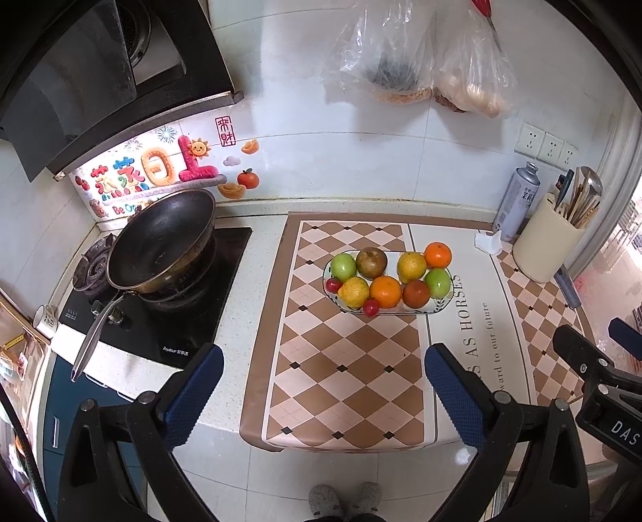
how far away is the brown apple at x=372, y=262 from the camera in this shot
Measure in cm. Tell me briefly. -> Looks like 48.0 cm.
depth of the black wok at x=161, y=241
Measure in cm. Tell me briefly. -> I'd estimate 55.0 cm.
How far from the camera would you say the oval patterned plate at x=441, y=307 is (cm)? Tell me briefly. -> 44.5 cm.
I'd like the distance from the camera to pixel x=316, y=81. Measure in cm. Tell me briefly. -> Around 40.2 cm.
From where this photo was taken, how far away is pixel x=207, y=334 (cm)? Tell me briefly. -> Depth: 46.2 cm.
I want to know how far pixel x=452, y=204 is from the camera. Measure in cm. Tell me briefly. -> Around 62.3 cm.
